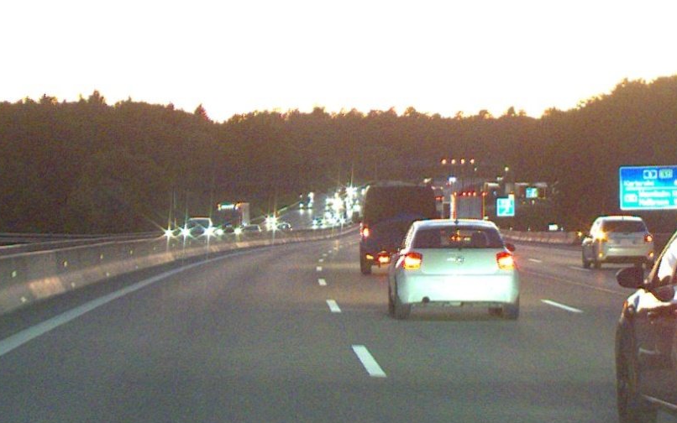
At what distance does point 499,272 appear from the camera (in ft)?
128

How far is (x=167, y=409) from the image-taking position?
22.0 m

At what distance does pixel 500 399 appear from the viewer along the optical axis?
2360cm

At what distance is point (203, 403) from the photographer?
75.2 feet

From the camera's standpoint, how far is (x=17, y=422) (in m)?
20.5

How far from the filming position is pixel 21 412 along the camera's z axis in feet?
71.1
